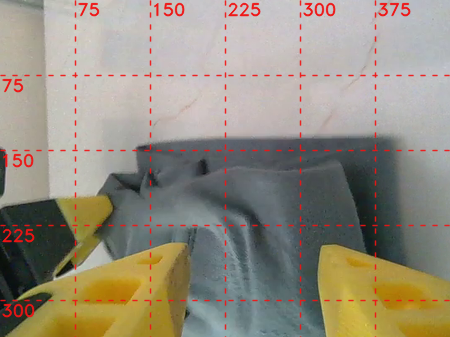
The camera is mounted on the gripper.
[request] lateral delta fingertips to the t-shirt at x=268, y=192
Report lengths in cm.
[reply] Right: 0.7 cm.
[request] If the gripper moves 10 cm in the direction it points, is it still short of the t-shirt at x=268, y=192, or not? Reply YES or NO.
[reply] NO.
